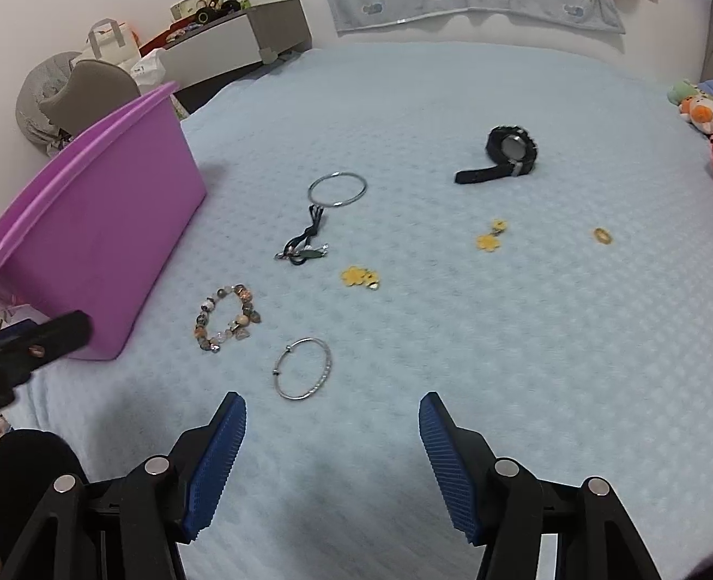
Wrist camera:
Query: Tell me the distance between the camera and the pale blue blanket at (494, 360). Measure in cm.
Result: 23.0
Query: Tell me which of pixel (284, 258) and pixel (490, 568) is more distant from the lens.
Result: pixel (284, 258)
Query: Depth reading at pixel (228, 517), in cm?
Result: 18.3
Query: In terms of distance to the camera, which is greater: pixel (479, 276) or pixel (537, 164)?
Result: pixel (537, 164)
